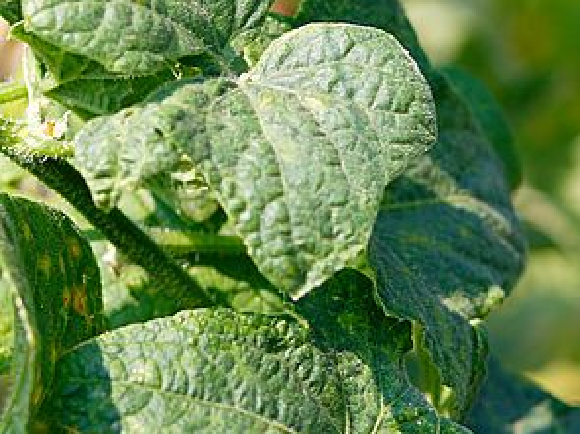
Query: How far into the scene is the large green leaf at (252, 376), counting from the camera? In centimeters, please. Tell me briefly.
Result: About 71.6 cm.
